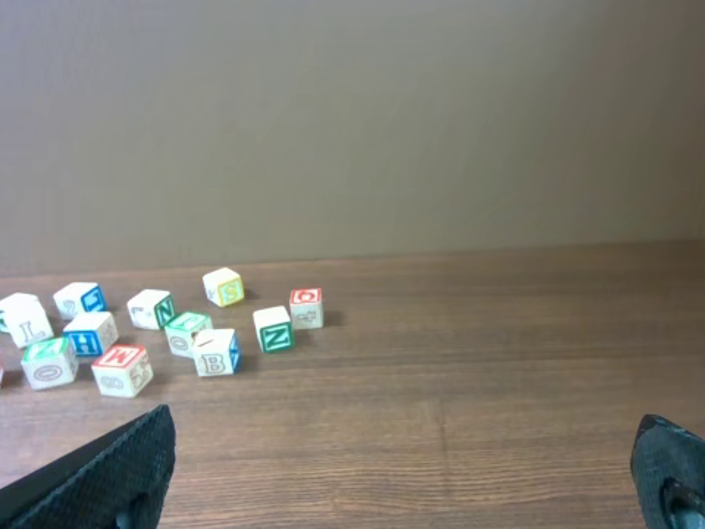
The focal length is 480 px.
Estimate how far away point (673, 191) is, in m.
0.636
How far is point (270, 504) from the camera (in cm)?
29.6
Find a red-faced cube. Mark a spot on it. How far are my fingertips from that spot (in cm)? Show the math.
Where the fingertips would meet: at (402, 438), depth ≈ 9.5 cm
Red-faced cube: at (122, 369), depth ≈ 38.1 cm
Ahead = object depth − fingertip depth = 38.1 − 9.5 = 28.6 cm
Right of the fingertips ≈ -22.6 cm
Down from the fingertips ≈ 5.1 cm
Total distance = √(ahead² + right² + down²) = √(28.6² + (-22.6)² + 5.1²) = 36.8 cm
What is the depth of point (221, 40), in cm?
51.2
